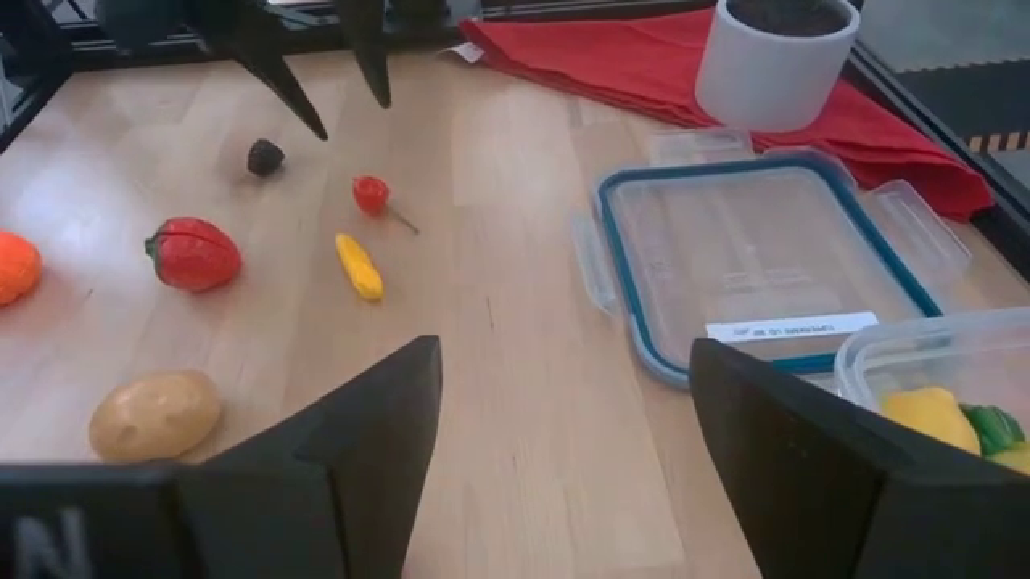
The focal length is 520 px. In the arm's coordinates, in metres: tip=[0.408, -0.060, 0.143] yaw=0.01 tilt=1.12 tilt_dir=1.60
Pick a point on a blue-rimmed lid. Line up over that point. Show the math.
Blue-rimmed lid: pixel (760, 266)
Spot straight below the gripper: (551, 578)
Offset right in the image ≈ 0.135 m
Offset up in the image ≈ 0.167 m
Image right, in the arm's axes = (cos(yaw), sin(yaw)) = (cos(0.01), sin(0.01)) = (1.000, 0.010)
Image up, in the arm's axes = (-sin(yaw), cos(yaw)) = (-0.010, 1.000)
Move = offset right × image right + offset up × image up = 0.135 × (1.000, 0.010) + 0.167 × (-0.010, 1.000) = (0.133, 0.168) m
New position = tip + move = (0.408, -0.060) + (0.133, 0.168) = (0.541, 0.108) m
Length of the move = √(0.133² + 0.168²) = 0.214 m
Lined up to begin with (within 0.02 m)? 0.214 ≥ 0.02, so no
